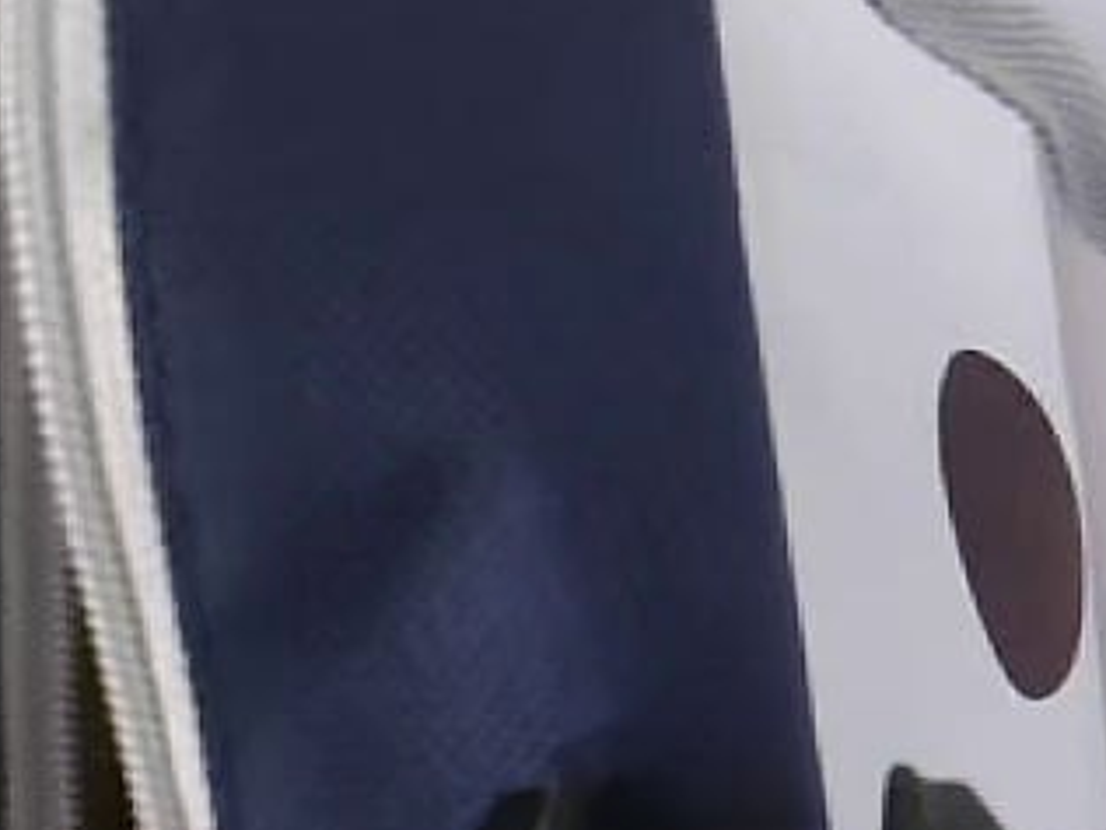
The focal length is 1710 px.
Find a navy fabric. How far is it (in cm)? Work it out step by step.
Location: (439, 271)
Edge pixels: (187, 643), (787, 562)
Size in the image = √((787 - 187)² + (643 - 562)²) = 605 px
Actual size ≈ 4.3 cm
Distance from the camera = focal length × actual size / size in the image = 1710 × 4.3 / 605 = 12.2 cm
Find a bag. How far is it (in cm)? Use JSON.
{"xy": [215, 688], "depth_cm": 12.1}
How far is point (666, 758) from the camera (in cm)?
11.9
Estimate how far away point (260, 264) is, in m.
0.121
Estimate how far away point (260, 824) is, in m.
0.120
